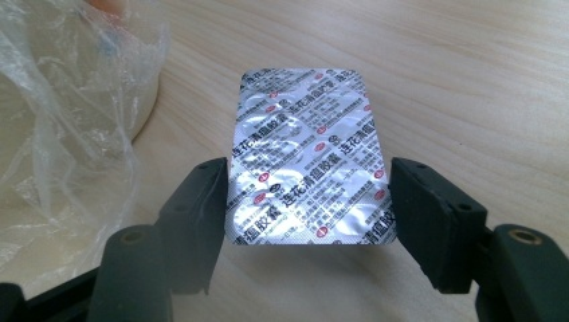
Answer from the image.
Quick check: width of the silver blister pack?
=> 2 inches.
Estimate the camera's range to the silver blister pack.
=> 3 inches.
